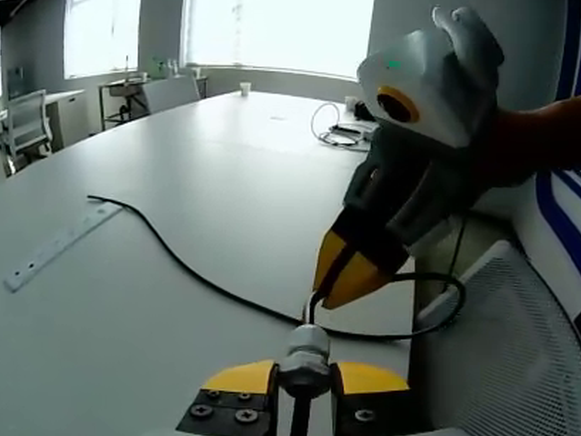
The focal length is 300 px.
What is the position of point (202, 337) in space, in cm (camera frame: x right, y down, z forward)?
(-10.8, 14.3, 33.2)

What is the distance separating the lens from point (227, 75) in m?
2.502

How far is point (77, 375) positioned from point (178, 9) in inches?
124.53

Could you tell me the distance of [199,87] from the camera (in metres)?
2.559

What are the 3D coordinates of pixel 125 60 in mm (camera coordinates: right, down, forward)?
(-1980, -1891, 2839)

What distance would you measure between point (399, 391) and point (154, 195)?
0.648 metres

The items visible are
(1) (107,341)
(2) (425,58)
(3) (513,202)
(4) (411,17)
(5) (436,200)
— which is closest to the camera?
(2) (425,58)

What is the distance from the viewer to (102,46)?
2.854 meters

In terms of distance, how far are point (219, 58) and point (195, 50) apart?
309 millimetres

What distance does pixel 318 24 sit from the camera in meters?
2.076

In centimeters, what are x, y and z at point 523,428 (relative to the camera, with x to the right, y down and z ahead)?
(19.9, 18.0, 14.9)

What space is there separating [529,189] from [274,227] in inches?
91.46

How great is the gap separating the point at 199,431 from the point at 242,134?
1.069 metres

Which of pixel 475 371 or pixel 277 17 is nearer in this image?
pixel 475 371

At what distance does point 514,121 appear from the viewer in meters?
0.156

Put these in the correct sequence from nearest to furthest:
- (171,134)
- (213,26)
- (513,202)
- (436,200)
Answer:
(436,200) → (171,134) → (513,202) → (213,26)

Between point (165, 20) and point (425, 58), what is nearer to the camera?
point (425, 58)

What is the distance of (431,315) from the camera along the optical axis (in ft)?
1.173

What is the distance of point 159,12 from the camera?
2362 mm

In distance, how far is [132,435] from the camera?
209 millimetres

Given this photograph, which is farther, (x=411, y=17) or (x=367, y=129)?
(x=411, y=17)

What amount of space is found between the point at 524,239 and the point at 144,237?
248.5 centimetres

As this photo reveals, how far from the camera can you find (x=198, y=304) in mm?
376
